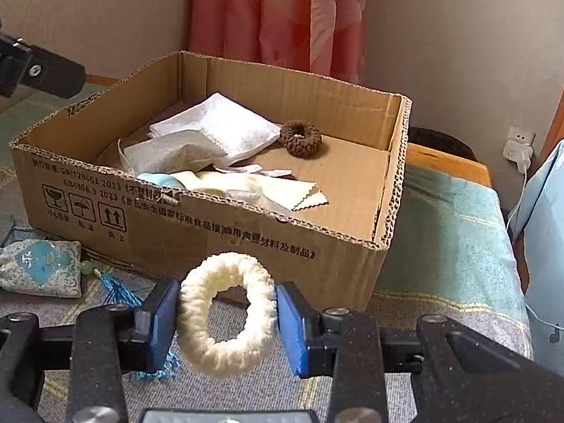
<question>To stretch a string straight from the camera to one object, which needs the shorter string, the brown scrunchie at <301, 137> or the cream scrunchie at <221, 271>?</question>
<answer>the cream scrunchie</answer>
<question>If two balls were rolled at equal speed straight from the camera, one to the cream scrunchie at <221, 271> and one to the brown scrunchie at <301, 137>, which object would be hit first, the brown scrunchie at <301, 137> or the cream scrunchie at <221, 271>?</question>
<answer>the cream scrunchie</answer>
